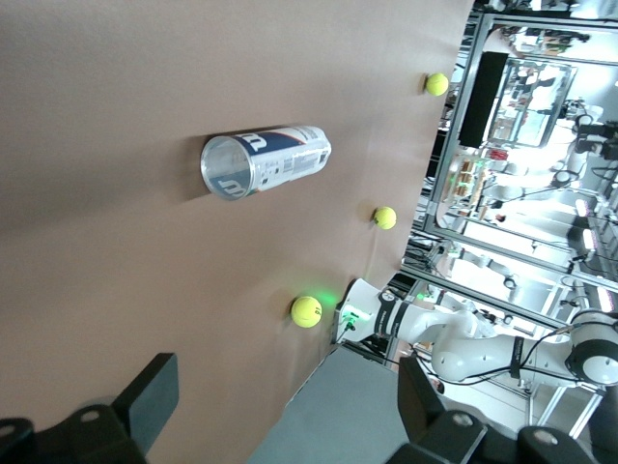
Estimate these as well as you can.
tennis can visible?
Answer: yes
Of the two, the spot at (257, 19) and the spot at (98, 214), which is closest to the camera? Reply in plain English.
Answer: The spot at (98, 214), I think.
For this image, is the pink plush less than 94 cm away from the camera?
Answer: I don't see a pink plush.
